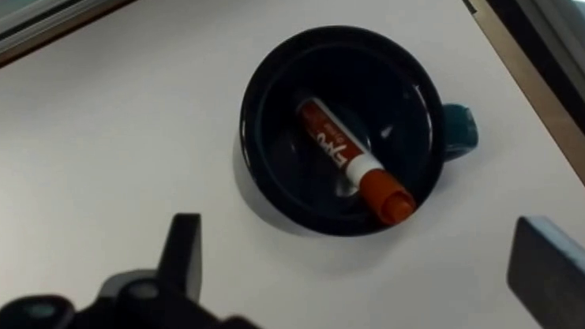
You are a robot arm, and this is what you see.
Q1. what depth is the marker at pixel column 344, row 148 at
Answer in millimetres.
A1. Around 325 millimetres.

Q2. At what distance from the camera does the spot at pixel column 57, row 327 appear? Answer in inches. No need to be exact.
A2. Around 4 inches.

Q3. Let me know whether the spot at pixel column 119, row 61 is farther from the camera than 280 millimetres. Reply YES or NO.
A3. YES.

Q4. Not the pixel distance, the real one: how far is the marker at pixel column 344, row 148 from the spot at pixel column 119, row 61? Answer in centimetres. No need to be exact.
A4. Around 15 centimetres.

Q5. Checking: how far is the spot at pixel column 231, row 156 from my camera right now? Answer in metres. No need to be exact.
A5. Around 0.36 metres.

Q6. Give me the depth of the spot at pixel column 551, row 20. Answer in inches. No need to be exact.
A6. Around 50 inches.

